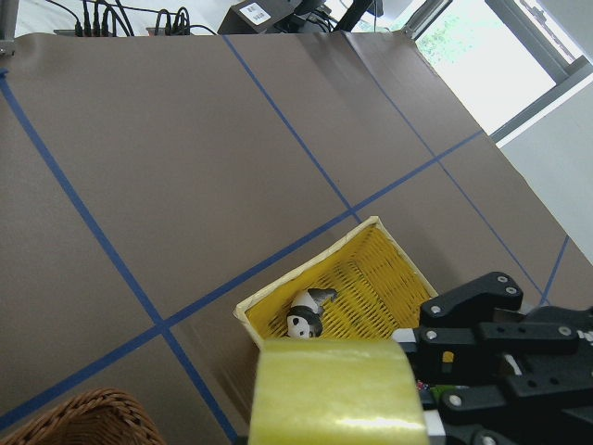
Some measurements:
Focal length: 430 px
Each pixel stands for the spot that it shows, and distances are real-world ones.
Point [314, 76] and point [37, 73] are 21.1 in apart.
Looking through the camera, point [271, 51] is about 33.7 in away.
As far as I can tell, point [37, 73] is 20.6 in from the camera.
Relative to the camera, point [168, 48] sits at a depth of 27.0 in.
Between point [344, 56] and point [231, 311], the one closer to the camera is point [231, 311].
The camera depth at point [314, 76] is 35.6 in.
The camera sees point [452, 120] at a depth of 48.2 in.
From point [452, 120] to point [231, 311] it is 38.2 in.
